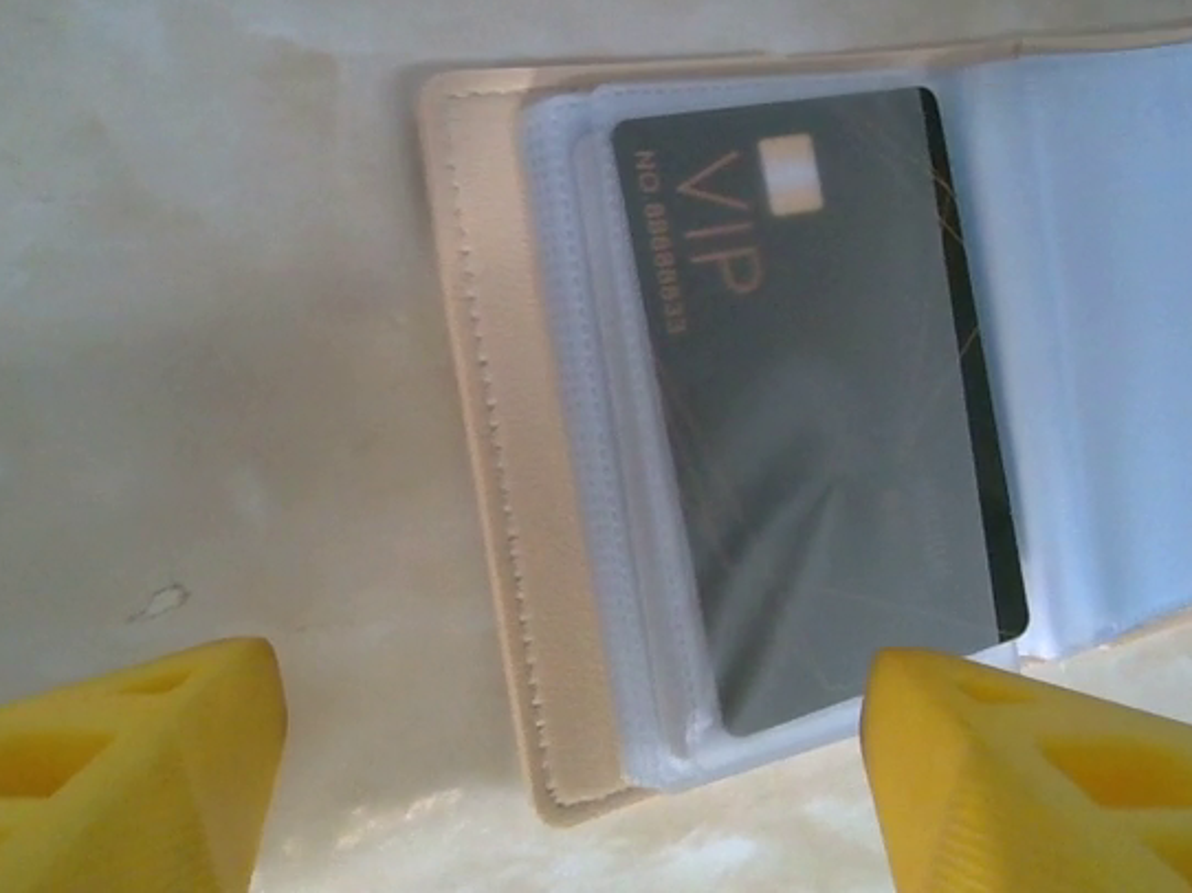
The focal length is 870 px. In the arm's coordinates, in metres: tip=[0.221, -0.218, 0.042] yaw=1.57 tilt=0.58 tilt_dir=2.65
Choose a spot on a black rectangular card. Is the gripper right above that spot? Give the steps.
Black rectangular card: pixel (792, 223)
Spot straight below the gripper: (508, 622)
Offset right in the image ≈ 0.037 m
Offset up in the image ≈ 0.057 m
Image right, in the arm's axes = (cos(yaw), sin(yaw)) = (cos(1.57), sin(1.57)) = (0.001, 1.000)
Image up, in the arm's axes = (-sin(yaw), cos(yaw)) = (-1.000, 0.001)
Move = offset right * image right + offset up * image up = 0.037 * (0.001, 1.000) + 0.057 * (-1.000, 0.001) = (-0.057, 0.037) m
Target = tip + move = (0.221, -0.218) + (-0.057, 0.037) = (0.164, -0.181) m
Distance to move = sqrt((-0.057)^2 + 0.037^2) = 0.068 m
Lined up (within 0.02 m)? 0.068 >= 0.02, so no
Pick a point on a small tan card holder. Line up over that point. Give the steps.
Small tan card holder: pixel (471, 111)
Spot straight below the gripper: (508, 622)
Offset right in the image ≈ -0.007 m
Offset up in the image ≈ 0.074 m
Image right, in the arm's axes = (cos(yaw), sin(yaw)) = (cos(1.57), sin(1.57)) = (0.001, 1.000)
Image up, in the arm's axes = (-sin(yaw), cos(yaw)) = (-1.000, 0.001)
Move = offset right * image right + offset up * image up = -0.007 * (0.001, 1.000) + 0.074 * (-1.000, 0.001) = (-0.074, -0.007) m
Target = tip + move = (0.221, -0.218) + (-0.074, -0.007) = (0.147, -0.225) m
Distance to move = sqrt((-0.074)^2 + (-0.007)^2) = 0.074 m
Lined up to begin with (within 0.02 m)? 0.074 >= 0.02, so no
